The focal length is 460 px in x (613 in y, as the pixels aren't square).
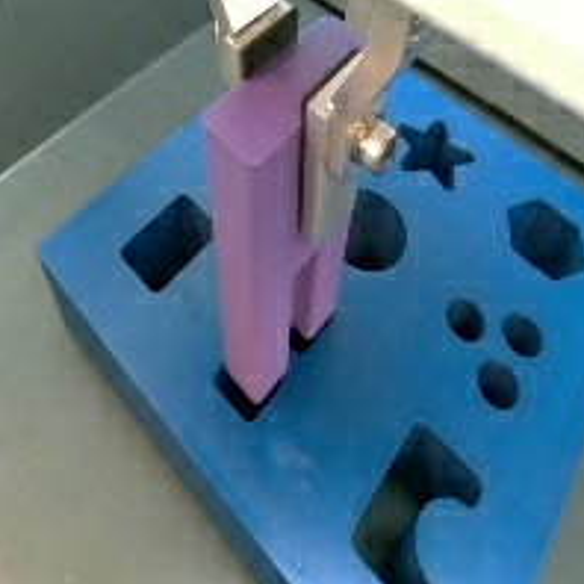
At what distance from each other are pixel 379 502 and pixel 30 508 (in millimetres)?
164

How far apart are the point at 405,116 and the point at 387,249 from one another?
2.63 inches

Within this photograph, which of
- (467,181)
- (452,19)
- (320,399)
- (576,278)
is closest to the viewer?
(452,19)

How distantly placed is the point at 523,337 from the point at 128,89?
0.299m

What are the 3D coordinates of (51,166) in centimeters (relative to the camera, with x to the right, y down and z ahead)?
(-16.5, -6.5, 30.5)

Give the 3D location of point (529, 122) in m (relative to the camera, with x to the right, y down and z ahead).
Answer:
(0.181, -0.097, 0.357)

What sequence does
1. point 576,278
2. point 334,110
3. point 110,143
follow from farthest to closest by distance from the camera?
point 110,143 → point 576,278 → point 334,110

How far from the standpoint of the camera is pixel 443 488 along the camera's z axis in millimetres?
206

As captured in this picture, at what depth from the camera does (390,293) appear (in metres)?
0.221

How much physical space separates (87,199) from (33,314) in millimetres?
70

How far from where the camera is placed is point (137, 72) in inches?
14.00

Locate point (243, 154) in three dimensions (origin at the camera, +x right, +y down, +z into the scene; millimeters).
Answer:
(-13, -26, 117)

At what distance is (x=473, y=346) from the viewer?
0.213 metres

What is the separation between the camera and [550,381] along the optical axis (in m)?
0.208

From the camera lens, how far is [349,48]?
13.4 centimetres

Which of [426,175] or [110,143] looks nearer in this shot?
[426,175]

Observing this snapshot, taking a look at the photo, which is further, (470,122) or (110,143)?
(110,143)

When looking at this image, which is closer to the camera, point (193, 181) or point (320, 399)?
point (320, 399)

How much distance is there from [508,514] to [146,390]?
14.7cm

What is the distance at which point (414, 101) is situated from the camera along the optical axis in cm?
28.9

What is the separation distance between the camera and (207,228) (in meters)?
0.238

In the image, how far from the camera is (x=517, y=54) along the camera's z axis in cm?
6.8

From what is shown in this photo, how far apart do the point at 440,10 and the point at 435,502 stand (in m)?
0.146
